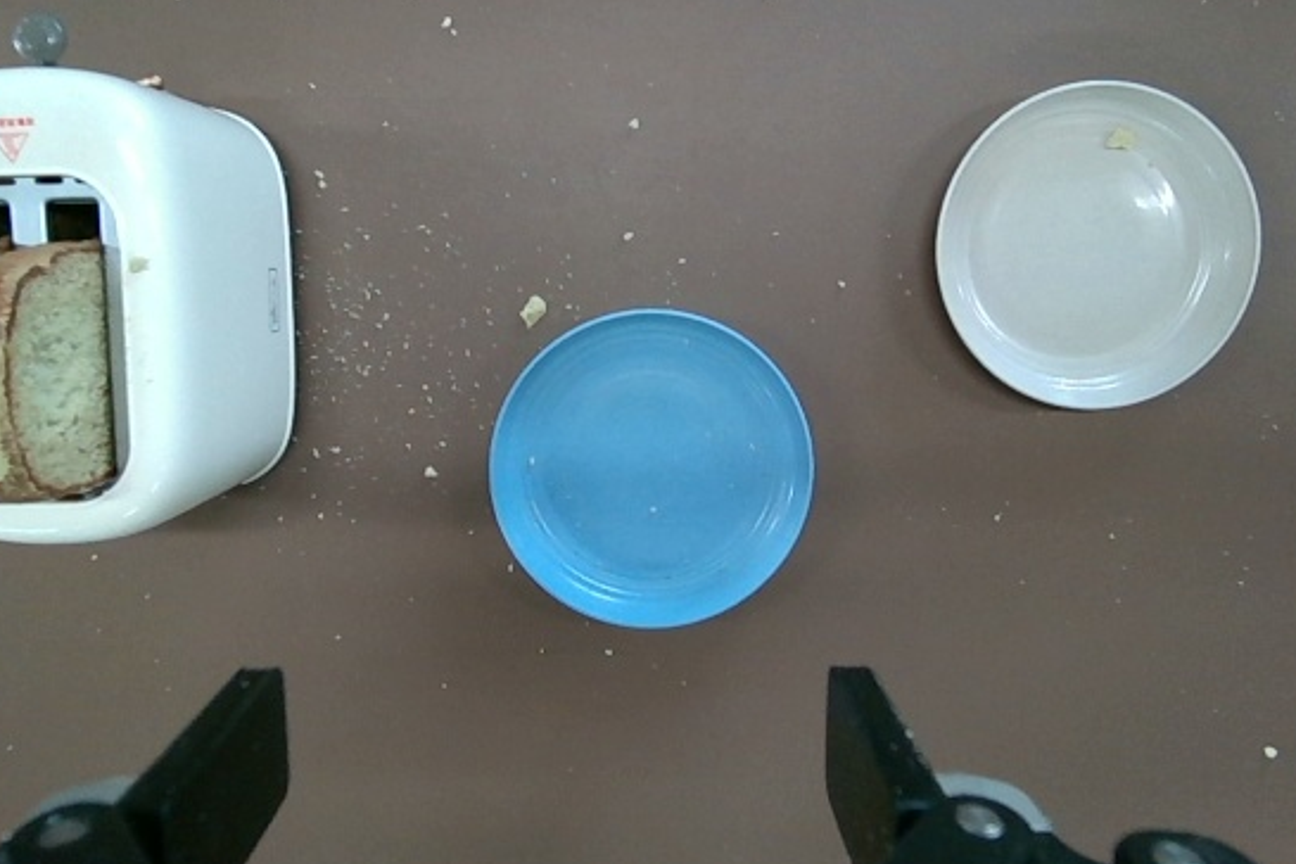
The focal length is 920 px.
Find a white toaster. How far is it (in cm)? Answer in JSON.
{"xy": [22, 153], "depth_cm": 41.1}
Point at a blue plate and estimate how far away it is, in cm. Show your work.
Position in the image: (649, 461)
Opposite edges: (538, 581), (763, 356)
Span in the image = sqrt((763 - 538)^2 + (581 - 356)^2) = 318 px
Actual span ≈ 19.7 cm
Depth = focal length * actual span / span in the image = 920 * 19.7 / 318 = 57.0 cm
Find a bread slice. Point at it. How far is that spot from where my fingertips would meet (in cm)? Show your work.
Where the fingertips would meet: at (560, 688), depth ≈ 16.4 cm
Bread slice: at (36, 402), depth ≈ 37.3 cm
Forward = object depth - fingertip depth = 37.3 - 16.4 = 20.9 cm
Right of the fingertips ≈ -22.7 cm
Down from the fingertips ≈ -3.7 cm
Distance = sqrt(forward^2 + right^2 + down^2) = sqrt(20.9^2 + (-22.7)^2 + (-3.7)^2) = 31.1 cm
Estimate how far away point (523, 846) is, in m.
0.606
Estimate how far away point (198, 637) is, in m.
0.597
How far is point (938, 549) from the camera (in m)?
0.590
